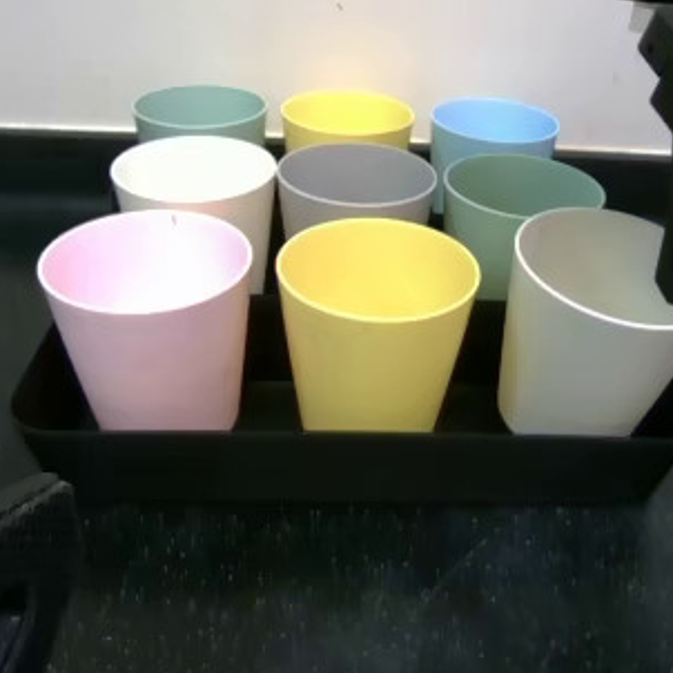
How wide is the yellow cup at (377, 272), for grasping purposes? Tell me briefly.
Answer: Looks like 2.5 in.
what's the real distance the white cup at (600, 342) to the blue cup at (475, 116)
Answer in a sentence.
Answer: It comes to 8.8 in.
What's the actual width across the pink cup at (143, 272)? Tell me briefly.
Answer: Looks like 2.5 in.
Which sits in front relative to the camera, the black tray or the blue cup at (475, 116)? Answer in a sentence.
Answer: The black tray is in front.
